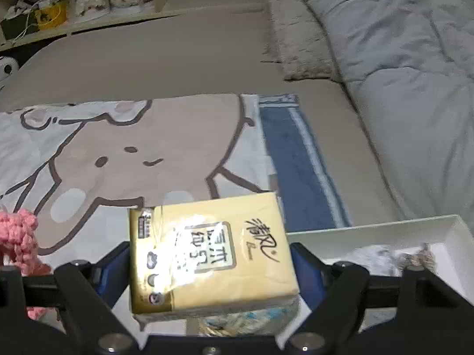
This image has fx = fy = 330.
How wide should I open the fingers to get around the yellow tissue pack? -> It measures about 0.062 meters.
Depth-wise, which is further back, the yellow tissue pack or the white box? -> The white box is further away.
